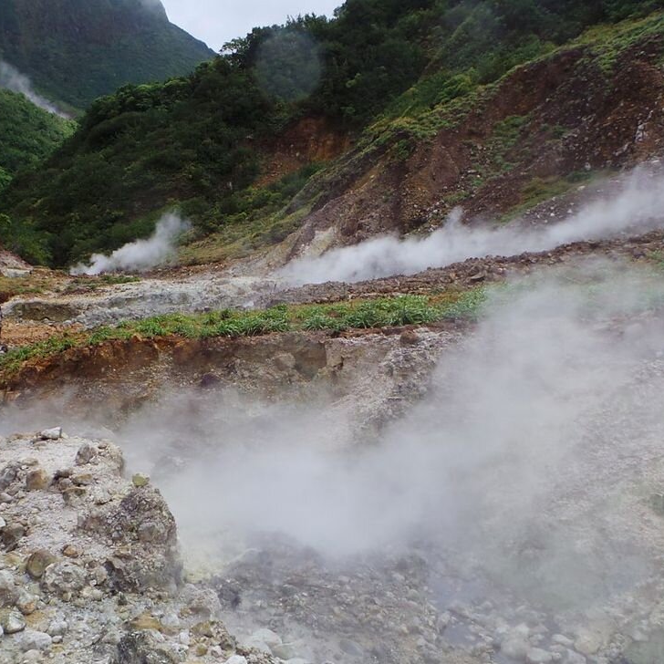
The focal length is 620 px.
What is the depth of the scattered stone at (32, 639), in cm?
460.2
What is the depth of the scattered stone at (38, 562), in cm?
539.1
